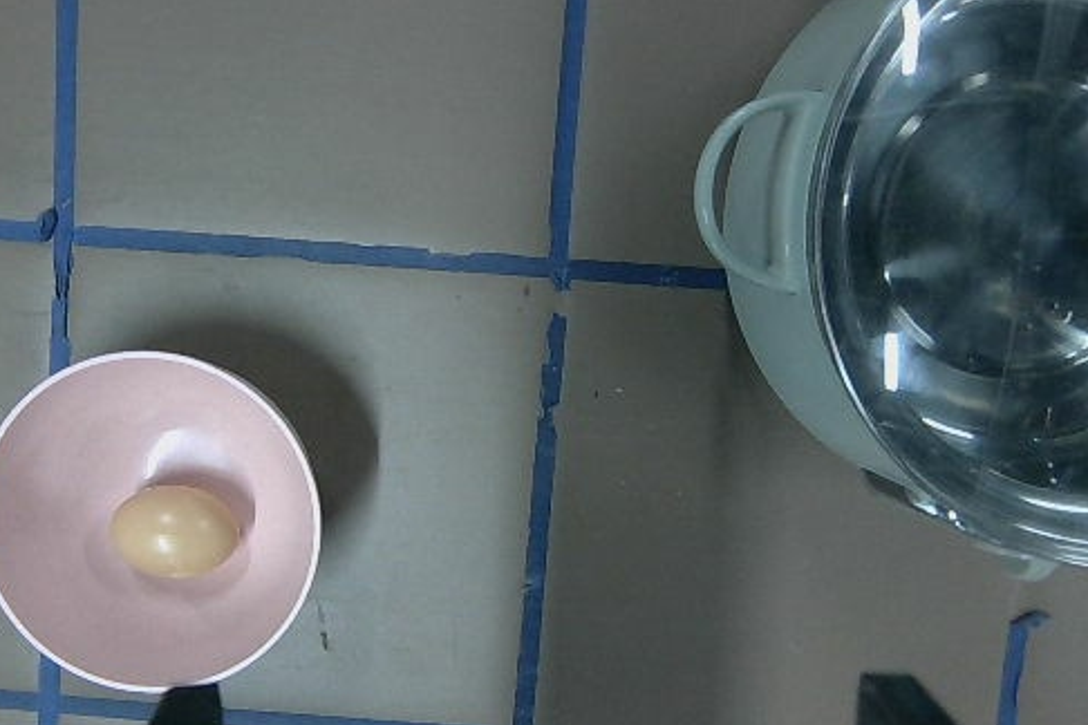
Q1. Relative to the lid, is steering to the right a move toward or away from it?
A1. toward

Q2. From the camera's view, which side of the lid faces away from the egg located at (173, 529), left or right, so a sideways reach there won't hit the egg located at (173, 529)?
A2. right

